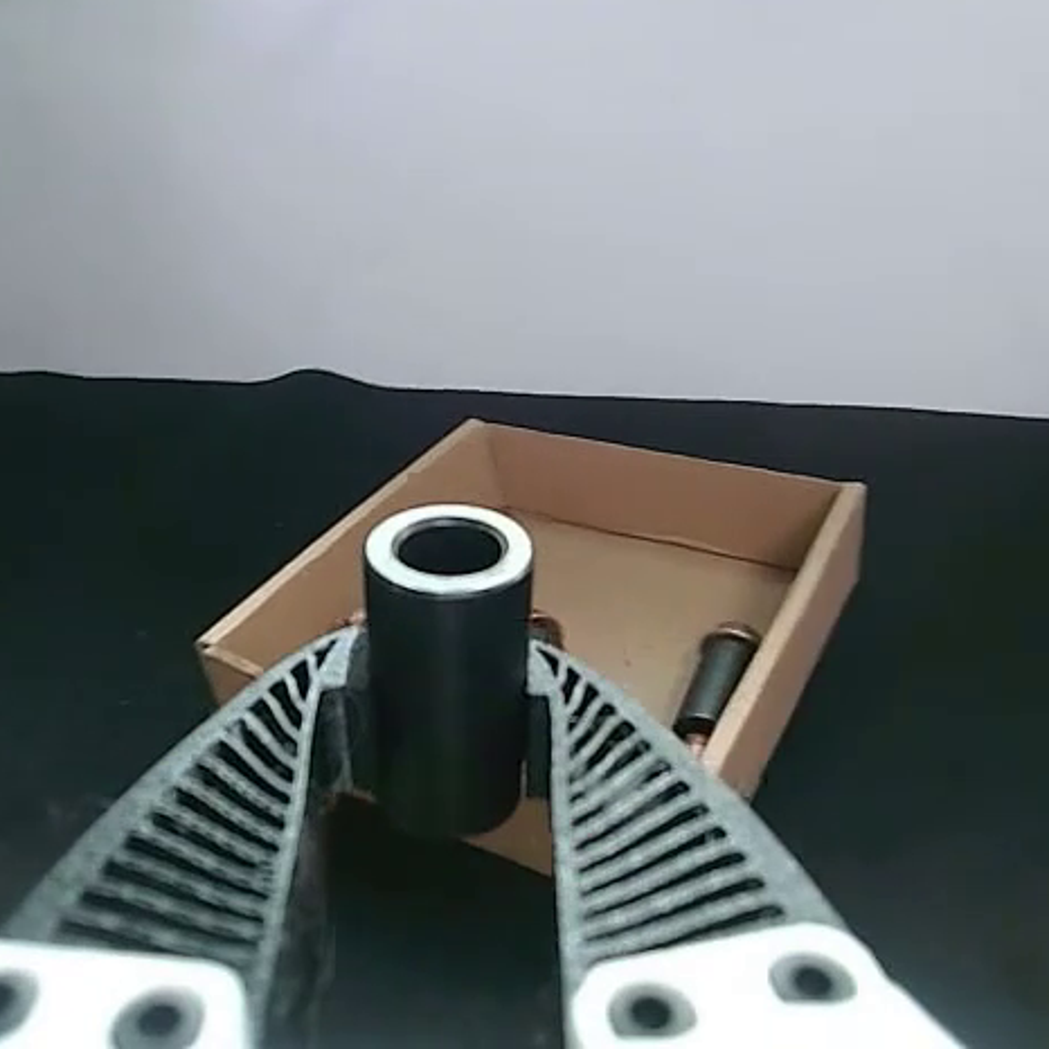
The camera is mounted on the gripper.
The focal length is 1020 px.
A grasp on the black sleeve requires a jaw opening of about 0.7 inches.
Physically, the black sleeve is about 1.6 inches in length.
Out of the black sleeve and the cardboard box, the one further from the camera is the cardboard box.
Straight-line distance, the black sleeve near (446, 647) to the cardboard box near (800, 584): 8.2 inches.
